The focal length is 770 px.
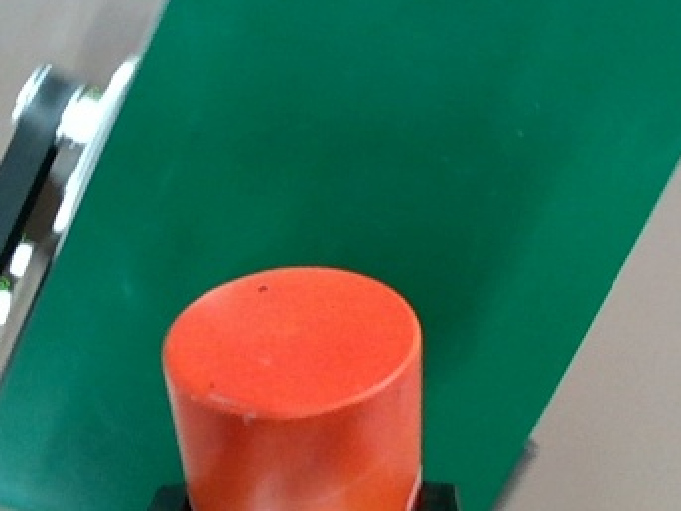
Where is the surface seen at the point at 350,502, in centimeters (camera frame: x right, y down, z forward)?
(0.2, 4.3, 13.6)

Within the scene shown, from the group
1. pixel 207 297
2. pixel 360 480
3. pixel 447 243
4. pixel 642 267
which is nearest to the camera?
pixel 360 480

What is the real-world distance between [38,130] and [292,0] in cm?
8.5

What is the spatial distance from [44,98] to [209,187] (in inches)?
2.36

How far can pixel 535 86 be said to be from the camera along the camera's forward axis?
21.0cm

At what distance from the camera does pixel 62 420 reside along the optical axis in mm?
218

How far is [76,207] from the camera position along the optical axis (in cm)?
20.1

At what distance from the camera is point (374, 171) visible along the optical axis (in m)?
0.21

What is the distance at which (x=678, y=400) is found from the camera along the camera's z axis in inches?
12.96

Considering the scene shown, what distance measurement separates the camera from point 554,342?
23.1 cm

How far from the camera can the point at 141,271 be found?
0.688 feet

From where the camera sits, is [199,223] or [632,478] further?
[632,478]

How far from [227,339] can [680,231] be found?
0.751 feet

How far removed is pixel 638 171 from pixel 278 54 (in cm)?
10.8

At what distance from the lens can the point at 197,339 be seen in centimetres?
14.5

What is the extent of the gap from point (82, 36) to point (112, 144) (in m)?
0.07

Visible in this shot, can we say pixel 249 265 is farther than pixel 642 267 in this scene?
No

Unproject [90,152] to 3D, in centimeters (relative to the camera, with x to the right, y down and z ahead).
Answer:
(-6.6, -2.7, 20.2)

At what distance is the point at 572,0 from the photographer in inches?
8.06

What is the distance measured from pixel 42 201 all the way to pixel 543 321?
15.0 centimetres

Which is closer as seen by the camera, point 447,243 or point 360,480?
point 360,480

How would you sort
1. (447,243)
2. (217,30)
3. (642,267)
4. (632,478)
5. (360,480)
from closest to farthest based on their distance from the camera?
1. (360,480)
2. (217,30)
3. (447,243)
4. (642,267)
5. (632,478)

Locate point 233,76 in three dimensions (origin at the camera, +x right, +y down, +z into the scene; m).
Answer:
(-0.028, -0.047, 0.199)
